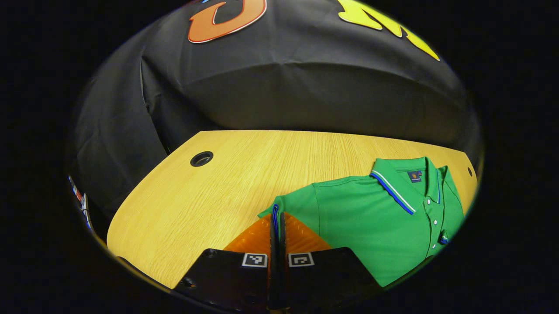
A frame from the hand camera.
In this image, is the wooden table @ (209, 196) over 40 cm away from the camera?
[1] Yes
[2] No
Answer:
2
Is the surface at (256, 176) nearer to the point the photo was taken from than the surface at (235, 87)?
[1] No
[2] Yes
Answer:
2
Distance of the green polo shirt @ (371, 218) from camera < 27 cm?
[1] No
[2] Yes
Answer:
2
